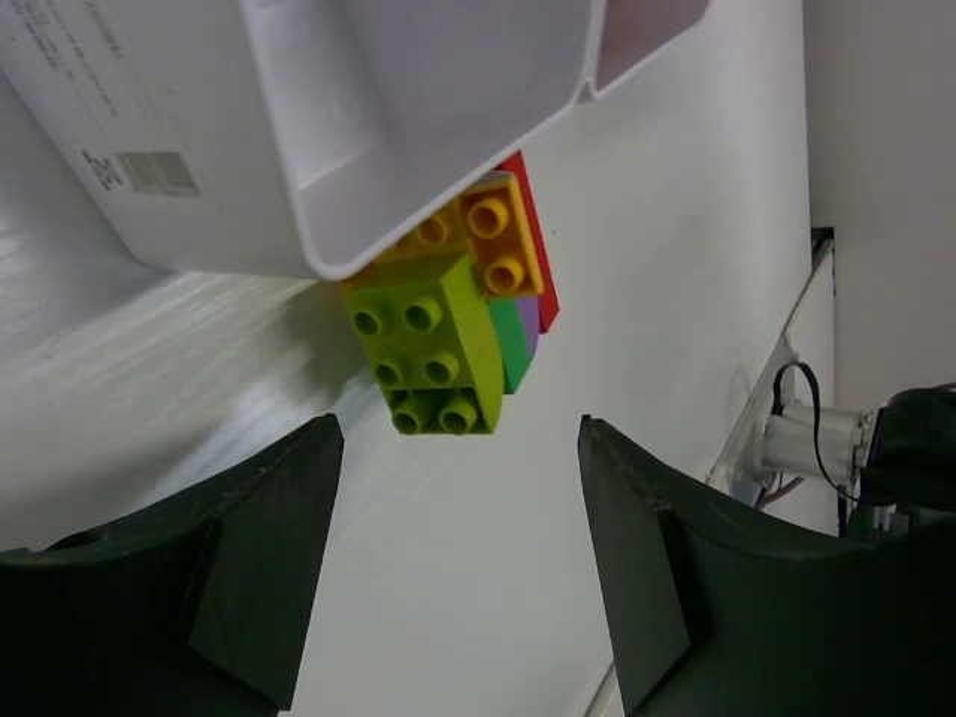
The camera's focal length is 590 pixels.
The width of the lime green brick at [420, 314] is 3 cm.
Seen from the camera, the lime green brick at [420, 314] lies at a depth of 15 cm.
